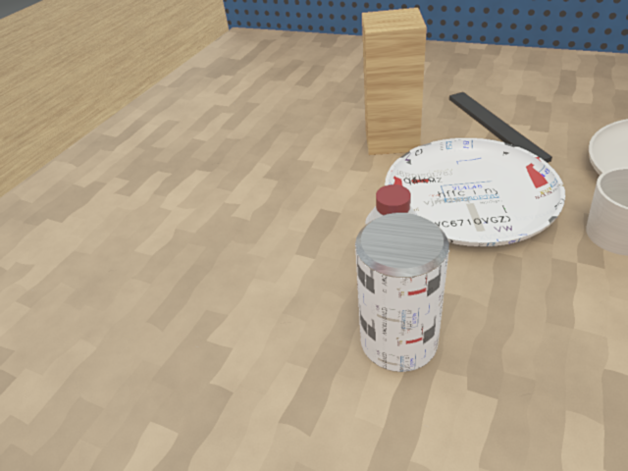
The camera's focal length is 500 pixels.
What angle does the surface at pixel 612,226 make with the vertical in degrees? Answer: 4
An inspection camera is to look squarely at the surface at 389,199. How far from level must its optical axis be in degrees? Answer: 89
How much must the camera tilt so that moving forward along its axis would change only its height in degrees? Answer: 48
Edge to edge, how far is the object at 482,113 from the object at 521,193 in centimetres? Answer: 0.9
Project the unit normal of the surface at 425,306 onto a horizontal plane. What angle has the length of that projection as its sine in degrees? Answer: 90
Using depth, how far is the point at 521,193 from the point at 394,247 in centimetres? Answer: 28.5
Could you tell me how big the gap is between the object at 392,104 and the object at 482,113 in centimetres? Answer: 8.2
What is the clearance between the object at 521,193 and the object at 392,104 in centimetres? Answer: 1.4
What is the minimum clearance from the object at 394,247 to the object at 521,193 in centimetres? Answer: 9.0
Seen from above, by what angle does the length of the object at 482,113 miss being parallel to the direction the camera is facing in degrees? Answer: 15
